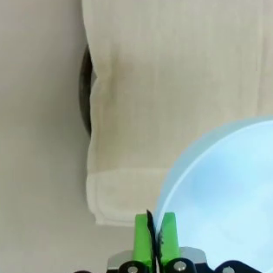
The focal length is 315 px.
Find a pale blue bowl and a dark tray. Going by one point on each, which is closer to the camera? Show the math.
Pale blue bowl: pixel (259, 195), depth ≈ 16.1 cm
Dark tray: pixel (84, 90), depth ≈ 30.6 cm
Compare the depths: 16.1 < 30.6
Closer: pale blue bowl
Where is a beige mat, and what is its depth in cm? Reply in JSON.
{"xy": [233, 52], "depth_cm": 33.7}
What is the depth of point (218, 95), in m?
0.347
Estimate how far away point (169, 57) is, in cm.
33.3
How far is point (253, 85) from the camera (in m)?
0.347
